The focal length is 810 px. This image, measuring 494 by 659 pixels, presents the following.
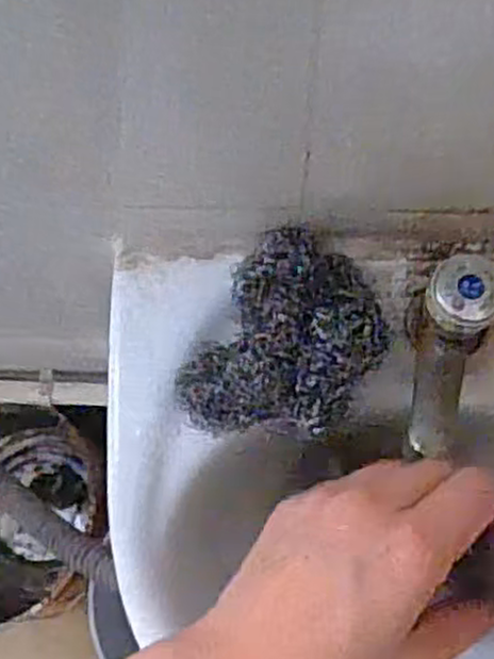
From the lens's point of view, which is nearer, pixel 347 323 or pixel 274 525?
pixel 274 525

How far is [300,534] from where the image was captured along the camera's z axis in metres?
0.27

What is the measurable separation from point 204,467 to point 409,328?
0.15 metres

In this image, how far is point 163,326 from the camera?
492 mm

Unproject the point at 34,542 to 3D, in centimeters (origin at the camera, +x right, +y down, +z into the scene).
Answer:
(-33.1, 33.1, 124.9)

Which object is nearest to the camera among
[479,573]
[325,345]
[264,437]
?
[479,573]

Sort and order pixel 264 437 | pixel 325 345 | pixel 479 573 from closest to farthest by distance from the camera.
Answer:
pixel 479 573
pixel 325 345
pixel 264 437

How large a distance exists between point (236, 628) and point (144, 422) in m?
0.23

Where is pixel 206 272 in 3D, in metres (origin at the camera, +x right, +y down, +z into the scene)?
(-0.025, -0.035, 0.499)

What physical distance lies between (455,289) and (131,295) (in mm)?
192

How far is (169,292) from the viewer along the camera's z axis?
49.7cm

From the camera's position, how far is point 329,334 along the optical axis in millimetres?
432

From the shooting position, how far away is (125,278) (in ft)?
1.64

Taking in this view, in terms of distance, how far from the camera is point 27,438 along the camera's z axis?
1260 millimetres

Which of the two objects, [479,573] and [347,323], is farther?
[347,323]

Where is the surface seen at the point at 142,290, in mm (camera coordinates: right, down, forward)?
(-63, -24, 496)

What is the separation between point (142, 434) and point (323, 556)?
240 mm

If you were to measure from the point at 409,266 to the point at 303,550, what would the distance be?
265 millimetres

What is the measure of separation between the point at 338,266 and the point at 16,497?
3.025 ft

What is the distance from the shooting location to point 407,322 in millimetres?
488

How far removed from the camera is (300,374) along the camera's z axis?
0.43 metres

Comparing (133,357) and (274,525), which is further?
(133,357)

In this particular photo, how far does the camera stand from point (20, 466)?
4.115ft
